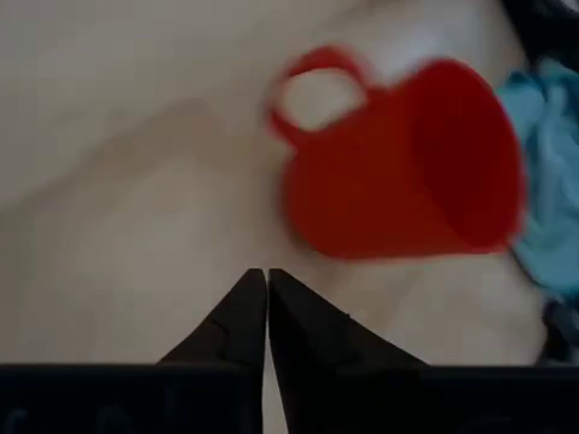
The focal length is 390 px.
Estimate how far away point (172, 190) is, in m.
0.198
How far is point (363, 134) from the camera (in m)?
0.170
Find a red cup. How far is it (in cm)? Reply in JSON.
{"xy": [404, 177], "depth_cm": 15.7}
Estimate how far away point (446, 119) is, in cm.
19.1
